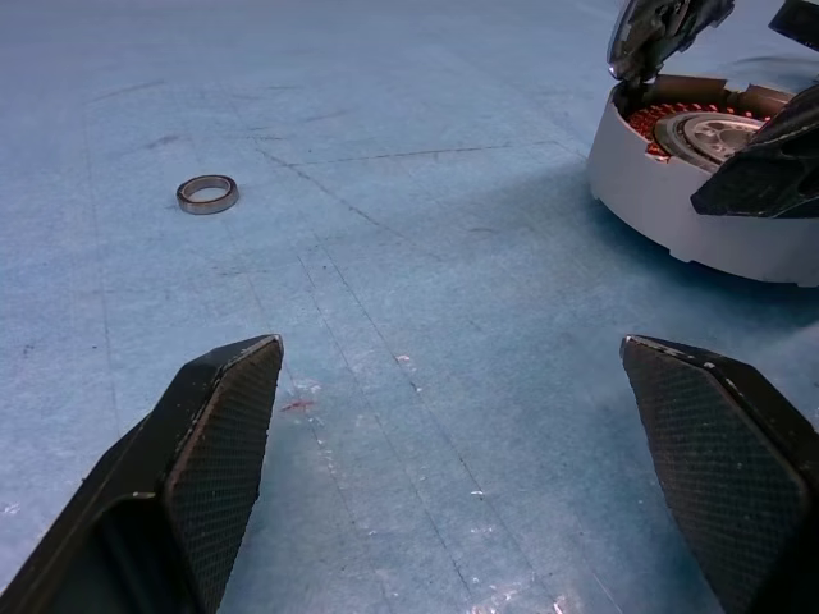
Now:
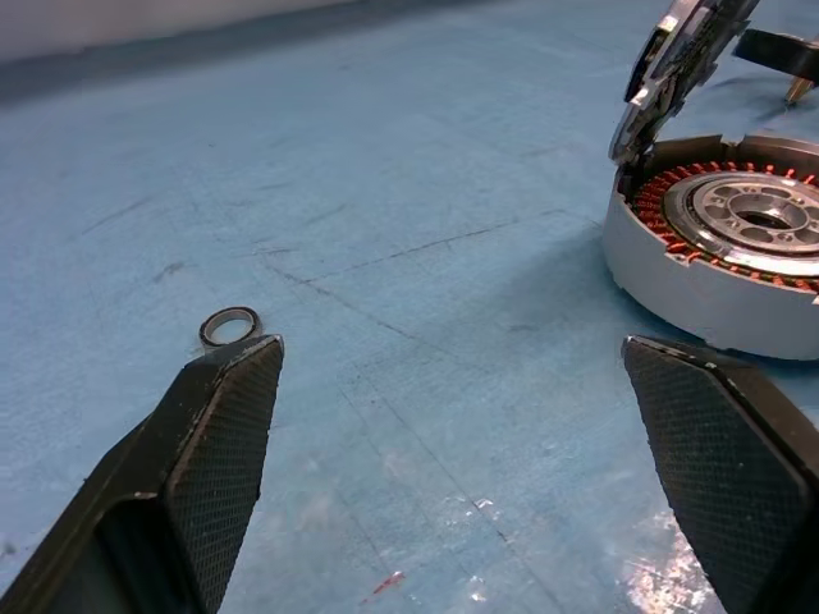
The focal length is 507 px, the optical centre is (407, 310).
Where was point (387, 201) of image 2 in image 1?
[386, 113]
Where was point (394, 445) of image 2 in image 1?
[335, 303]
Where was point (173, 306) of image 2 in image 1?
[160, 169]
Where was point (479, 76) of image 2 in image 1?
[509, 22]
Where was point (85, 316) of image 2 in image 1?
[76, 166]
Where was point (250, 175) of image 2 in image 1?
[261, 75]
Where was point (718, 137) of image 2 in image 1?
[722, 82]
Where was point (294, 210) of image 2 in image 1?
[295, 108]
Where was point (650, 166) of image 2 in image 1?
[649, 98]
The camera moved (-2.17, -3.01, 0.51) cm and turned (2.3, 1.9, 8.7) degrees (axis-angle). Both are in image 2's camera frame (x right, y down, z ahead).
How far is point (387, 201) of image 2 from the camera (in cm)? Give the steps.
In image 1: (386, 113)
Lens distortion: small
Without the rotation = (386, 113) rotated by (-2.3, -1.9, -8.7) degrees = (342, 142)
Disparity in y = 142 - 201 = -59 px
Pixels from centre = 142 - 310 = -168 px
Depth = (focal length × move down - pixels from centre × move ahead) / disparity = (507 × (-3.01) - (-168) × 0.51) / (-59) = (-1526.07 - (-85.68)) / (-59) = -1440.39 / (-59) = 24.4 cm
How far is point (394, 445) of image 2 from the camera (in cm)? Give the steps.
In image 1: (335, 303)
Lens distortion: small
Without the rotation = (335, 303) rotated by (-2.3, -1.9, -8.7) degrees = (319, 336)
Disparity in y = 336 - 445 = -109 px
Pixels from centre = 336 - 310 = 26 px
Depth = (focal length × move down - pixels from centre × move ahead) / disparity = (507 × (-3.01) - 26 × 0.51) / (-109) = (-1526.07 - 13.26) / (-109) = -1539.33 / (-109) = 14.1 cm
